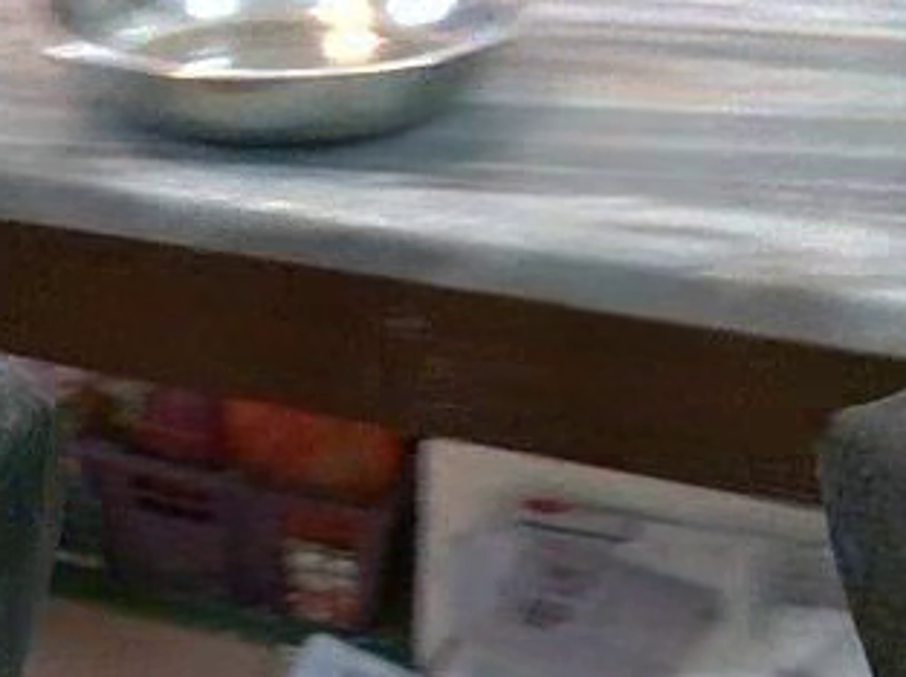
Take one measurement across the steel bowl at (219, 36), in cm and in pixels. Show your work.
Real span ≈ 14.3 cm
Edges: (44, 36), (513, 36)
Apparent span = 513 − 44 = 469 px
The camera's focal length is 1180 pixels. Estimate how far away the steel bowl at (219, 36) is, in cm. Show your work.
Distance from the camera = focal length × real span ÷ apparent span = 1180 × 14.3 ÷ 469 = 36.0 cm
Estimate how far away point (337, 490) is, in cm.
102.7
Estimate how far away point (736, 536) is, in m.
0.850
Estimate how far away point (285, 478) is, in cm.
103.9
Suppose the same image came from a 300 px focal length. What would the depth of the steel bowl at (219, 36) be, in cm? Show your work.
Distance from the camera = focal length × real span ÷ apparent span = 300 × 14.3 ÷ 469 = 9.1 cm
